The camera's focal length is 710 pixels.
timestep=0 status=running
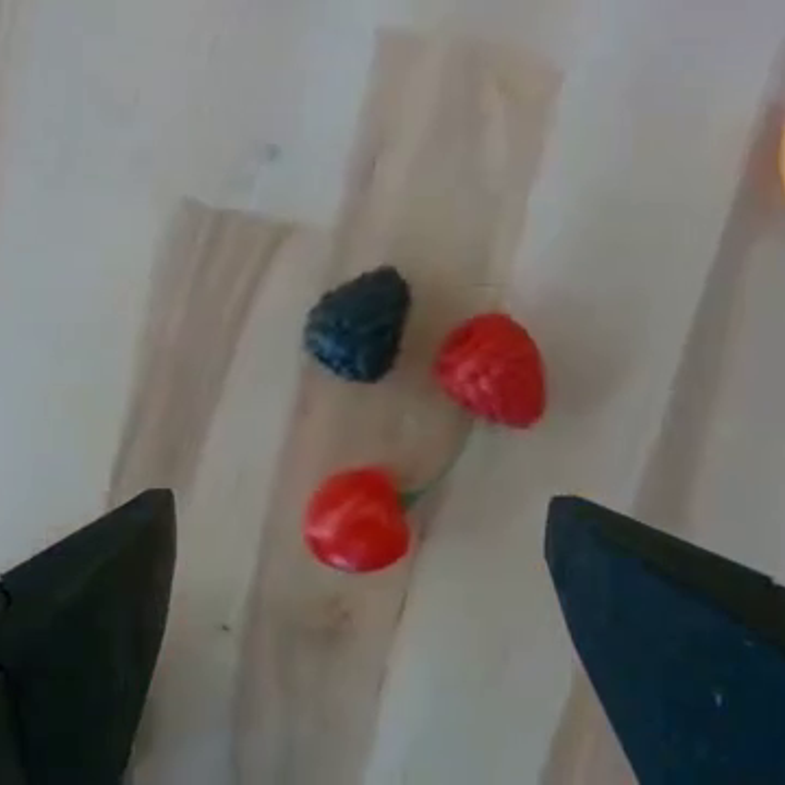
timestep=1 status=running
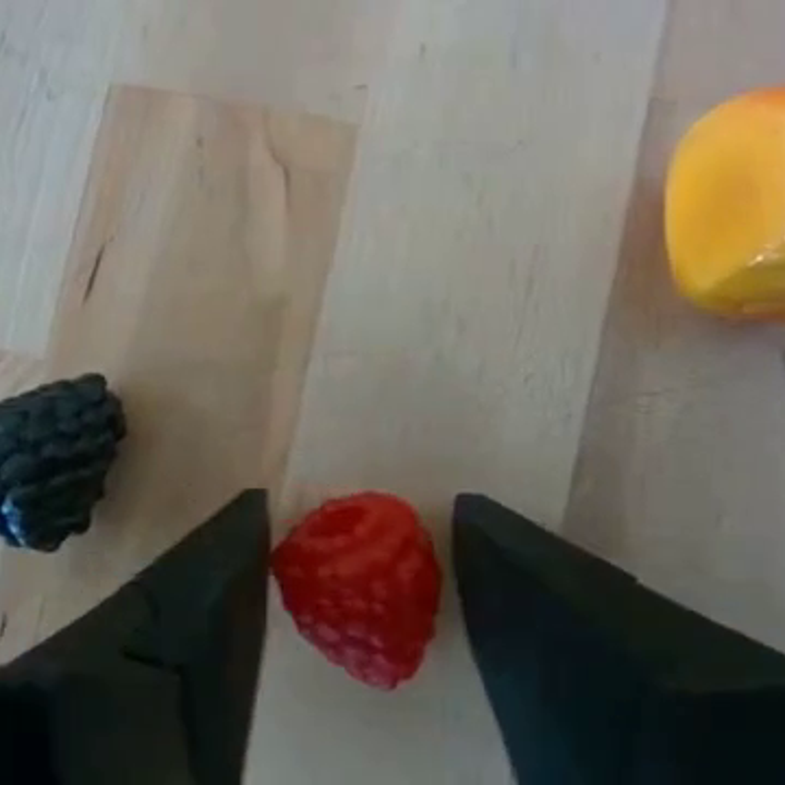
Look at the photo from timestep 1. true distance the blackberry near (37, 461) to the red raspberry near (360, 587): 4.8 centimetres
